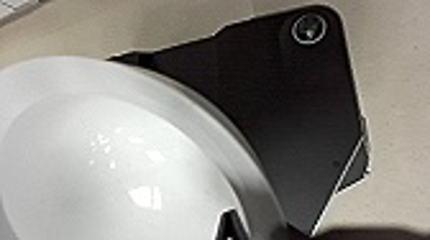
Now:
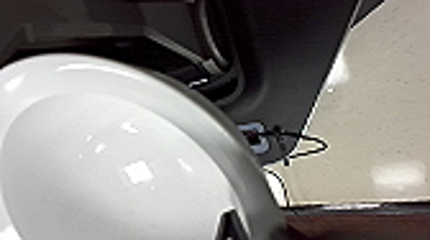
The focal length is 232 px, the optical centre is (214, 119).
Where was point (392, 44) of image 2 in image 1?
[372, 207]
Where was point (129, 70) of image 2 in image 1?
moved
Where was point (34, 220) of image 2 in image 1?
out of view
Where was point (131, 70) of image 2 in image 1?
moved
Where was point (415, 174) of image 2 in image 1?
out of view
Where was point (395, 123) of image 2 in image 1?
out of view
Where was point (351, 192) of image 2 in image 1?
out of view
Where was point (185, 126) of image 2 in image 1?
moved
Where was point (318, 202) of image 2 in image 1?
out of view
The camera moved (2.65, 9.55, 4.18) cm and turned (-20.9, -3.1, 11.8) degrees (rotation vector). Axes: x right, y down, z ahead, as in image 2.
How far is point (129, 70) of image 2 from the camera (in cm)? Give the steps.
Same point in image 1: it moved, so can't triangulate
Depth by eye ≈ 10.4 cm
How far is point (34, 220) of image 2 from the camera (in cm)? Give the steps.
Same point in image 1: out of view, so can't triangulate
Depth by eye ≈ 15.9 cm
